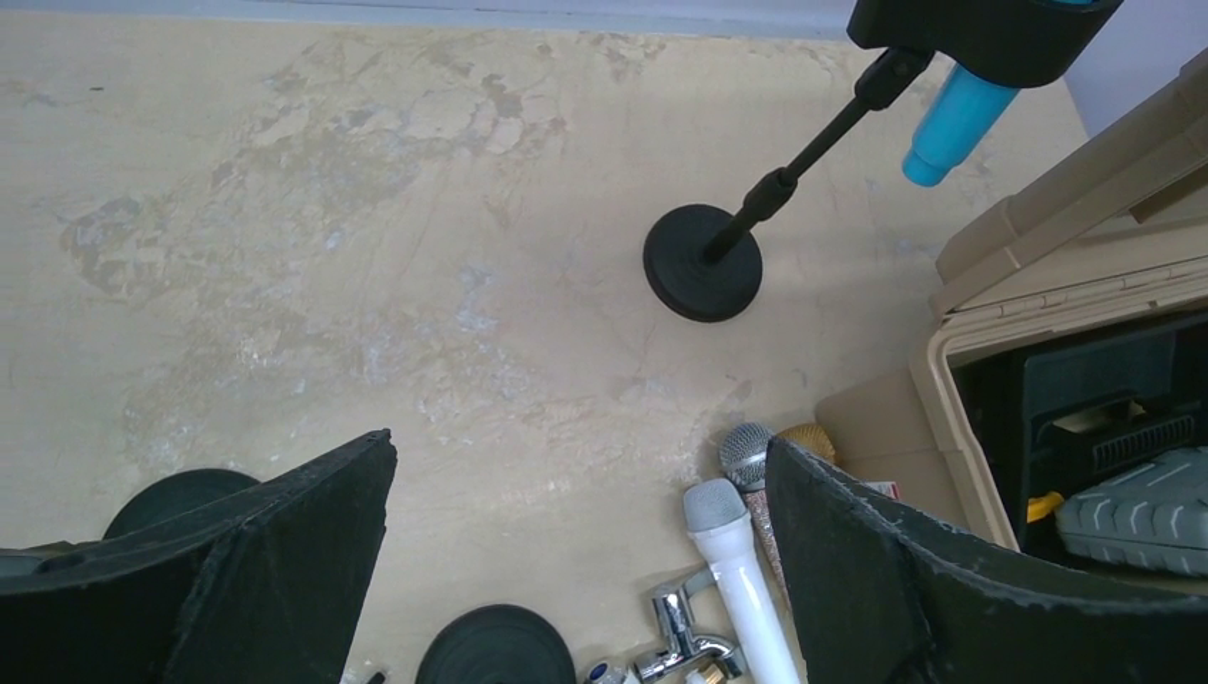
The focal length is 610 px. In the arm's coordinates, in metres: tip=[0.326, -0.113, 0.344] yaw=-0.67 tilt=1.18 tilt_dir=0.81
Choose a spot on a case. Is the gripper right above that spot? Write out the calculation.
Case: pixel (1076, 264)
Spot straight below the gripper: (495, 518)
Gap right in the picture: about 0.357 m
Gap up in the picture: about 0.158 m
Picture right, in the arm's axes = (cos(yaw), sin(yaw)) = (cos(-0.67), sin(-0.67)) = (0.784, -0.621)
Picture up, in the arm's axes = (-sin(yaw), cos(yaw)) = (0.621, 0.784)
Move = gap right * picture right + gap up * picture up = 0.357 * (0.784, -0.621) + 0.158 * (0.621, 0.784) = (0.378, -0.098) m
New position = tip + move = (0.326, -0.113) + (0.378, -0.098) = (0.704, -0.211) m
Length of the move = sqrt(0.378^2 + (-0.098)^2) = 0.390 m
Lined up (within 0.02 m)? 0.390 >= 0.02, so no
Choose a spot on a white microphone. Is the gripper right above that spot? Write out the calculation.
White microphone: pixel (715, 512)
Spot straight below the gripper: (495, 518)
Gap right in the picture: about 0.158 m
Gap up in the picture: about 0.005 m
Picture right, in the arm's axes = (cos(yaw), sin(yaw)) = (cos(-0.67), sin(-0.67)) = (0.784, -0.621)
Picture up, in the arm's axes = (-sin(yaw), cos(yaw)) = (0.621, 0.784)
Move = gap right * picture right + gap up * picture up = 0.158 * (0.784, -0.621) + 0.005 * (0.621, 0.784) = (0.127, -0.094) m
New position = tip + move = (0.326, -0.113) + (0.127, -0.094) = (0.453, -0.207) m
Length of the move = sqrt(0.127^2 + (-0.094)^2) = 0.158 m
Lined up (within 0.02 m)? 0.158 >= 0.02, so no
